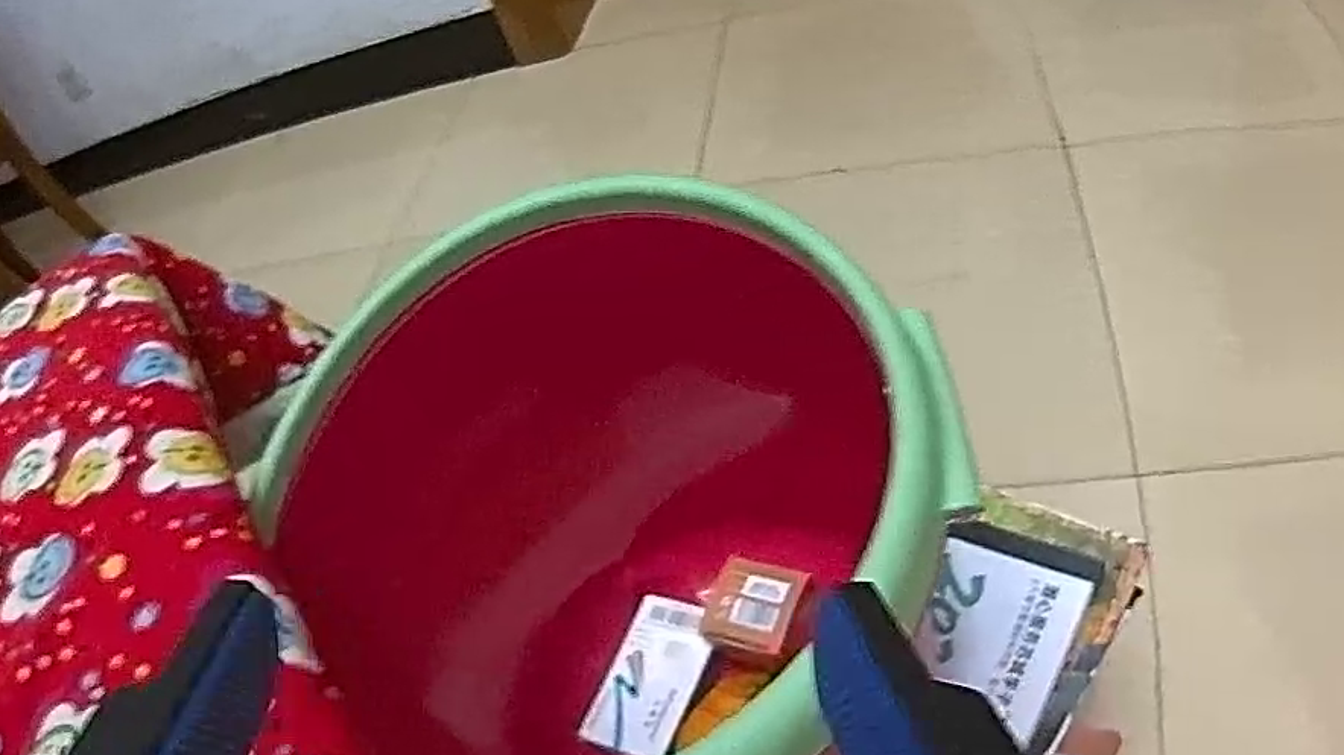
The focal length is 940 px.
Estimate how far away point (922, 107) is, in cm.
120.1
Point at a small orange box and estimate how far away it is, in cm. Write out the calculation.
Position in the image: (754, 603)
Endpoints: (740, 654), (763, 562)
Span in the image = sqrt((763 - 740)^2 + (654 - 562)^2) = 95 px
Real span: about 4.6 cm
Distance = focal length * real span / span in the image = 940 * 4.6 / 95 = 45.5 cm
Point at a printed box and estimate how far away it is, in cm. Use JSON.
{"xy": [1033, 634], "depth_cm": 40.9}
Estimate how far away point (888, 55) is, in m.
1.313
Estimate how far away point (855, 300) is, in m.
0.276
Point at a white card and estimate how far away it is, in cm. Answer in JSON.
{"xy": [648, 675], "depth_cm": 46.8}
